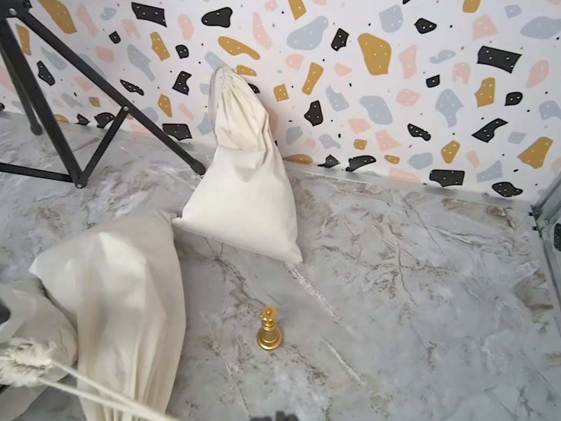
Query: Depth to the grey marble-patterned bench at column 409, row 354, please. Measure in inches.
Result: 17.0 in
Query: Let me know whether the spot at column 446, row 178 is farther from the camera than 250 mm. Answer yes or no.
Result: Yes
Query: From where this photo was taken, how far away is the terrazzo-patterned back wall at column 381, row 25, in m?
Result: 0.492 m
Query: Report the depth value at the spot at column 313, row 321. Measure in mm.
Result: 455 mm
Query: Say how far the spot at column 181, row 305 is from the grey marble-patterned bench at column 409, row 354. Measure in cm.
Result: 28.2 cm
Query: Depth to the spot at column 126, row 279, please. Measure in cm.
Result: 36.3 cm
